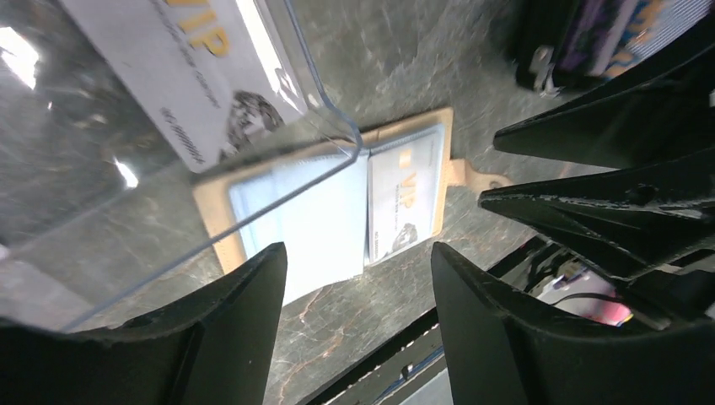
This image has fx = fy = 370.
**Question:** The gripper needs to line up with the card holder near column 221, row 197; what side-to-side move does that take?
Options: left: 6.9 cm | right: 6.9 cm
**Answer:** left: 6.9 cm

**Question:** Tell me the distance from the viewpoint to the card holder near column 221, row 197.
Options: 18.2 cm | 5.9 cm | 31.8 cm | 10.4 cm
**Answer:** 18.2 cm

